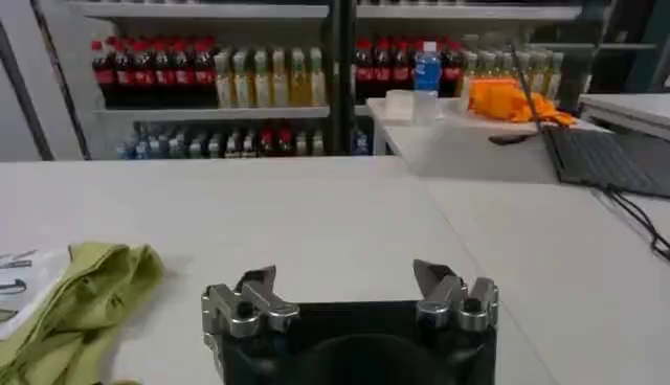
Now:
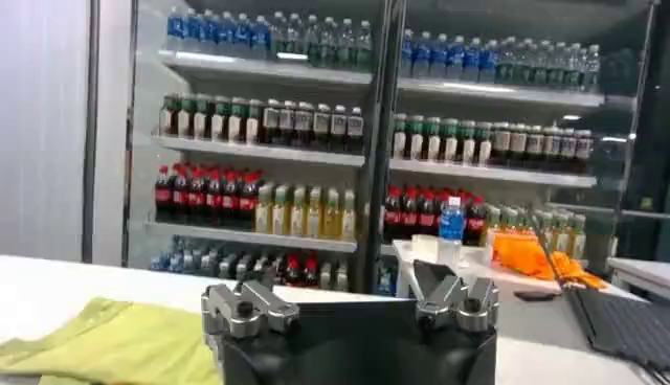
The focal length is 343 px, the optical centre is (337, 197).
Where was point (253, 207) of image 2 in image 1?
[212, 80]
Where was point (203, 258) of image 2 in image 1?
[171, 143]
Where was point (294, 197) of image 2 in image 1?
[255, 63]
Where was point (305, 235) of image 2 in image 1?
[273, 105]
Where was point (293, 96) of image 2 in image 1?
out of view
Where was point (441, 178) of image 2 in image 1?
[414, 23]
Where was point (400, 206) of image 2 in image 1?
[372, 61]
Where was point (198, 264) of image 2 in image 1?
[167, 149]
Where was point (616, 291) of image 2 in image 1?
[584, 126]
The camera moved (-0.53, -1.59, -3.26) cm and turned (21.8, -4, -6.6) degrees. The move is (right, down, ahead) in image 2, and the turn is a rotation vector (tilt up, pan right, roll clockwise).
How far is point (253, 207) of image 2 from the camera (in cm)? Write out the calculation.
Same point in image 1: (212, 80)
Lens distortion: small
With the camera's turn undone = (212, 80) rotated by (-21.8, 4, 6.6) degrees = (251, 204)
Disparity in y = 204 − 207 = -3 px, too small to triangulate
Depth ≈ 142.2 cm
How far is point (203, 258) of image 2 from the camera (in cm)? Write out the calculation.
Same point in image 1: (171, 143)
Lens distortion: small
With the camera's turn undone = (171, 143) rotated by (-21.8, 4, 6.6) degrees = (199, 257)
Disparity in x = 199 − 203 = -4 px, too small to triangulate
Depth ≈ 141.5 cm
